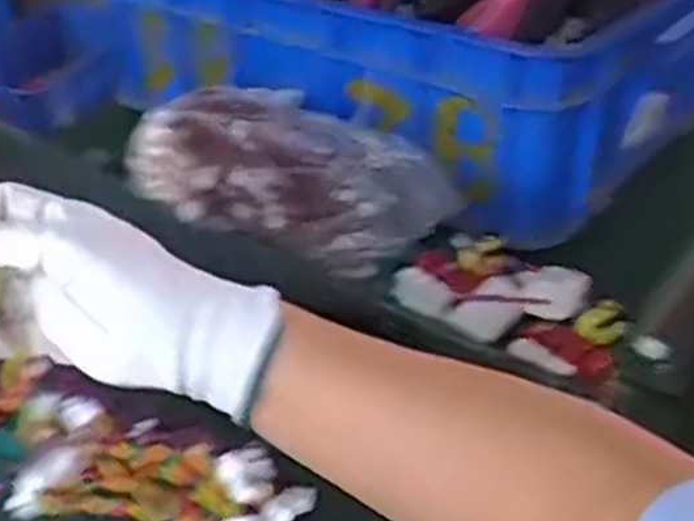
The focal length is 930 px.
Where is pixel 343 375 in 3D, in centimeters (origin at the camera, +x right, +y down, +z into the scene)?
(-0.2, 4.9, 40.5)

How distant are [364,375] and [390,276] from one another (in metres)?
0.394

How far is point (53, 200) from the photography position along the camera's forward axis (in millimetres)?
436

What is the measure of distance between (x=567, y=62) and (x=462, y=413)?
0.433 m

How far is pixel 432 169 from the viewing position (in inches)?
31.63

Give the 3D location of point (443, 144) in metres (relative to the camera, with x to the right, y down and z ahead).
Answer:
(0.090, -0.109, 0.895)

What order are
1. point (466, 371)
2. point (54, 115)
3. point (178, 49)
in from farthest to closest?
point (54, 115) > point (178, 49) > point (466, 371)

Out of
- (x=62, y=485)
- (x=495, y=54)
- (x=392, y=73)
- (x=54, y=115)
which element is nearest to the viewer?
(x=62, y=485)

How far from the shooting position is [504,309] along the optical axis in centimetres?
73.7

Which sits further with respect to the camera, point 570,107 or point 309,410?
point 570,107

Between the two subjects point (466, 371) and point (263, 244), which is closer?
point (466, 371)

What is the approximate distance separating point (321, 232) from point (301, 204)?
0.033m

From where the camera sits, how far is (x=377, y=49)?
2.842 ft

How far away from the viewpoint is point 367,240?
31.25 inches

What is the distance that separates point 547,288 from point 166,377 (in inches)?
16.12

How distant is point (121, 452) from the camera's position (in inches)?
22.13

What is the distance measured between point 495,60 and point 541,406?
0.438 metres

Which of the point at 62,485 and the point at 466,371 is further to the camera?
the point at 62,485

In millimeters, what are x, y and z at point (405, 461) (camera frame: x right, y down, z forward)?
(24, 85, 399)

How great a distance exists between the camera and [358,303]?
2.508 feet

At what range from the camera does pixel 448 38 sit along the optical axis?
0.778 m

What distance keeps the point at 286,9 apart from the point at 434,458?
0.631 metres

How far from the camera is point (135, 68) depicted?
115.1cm
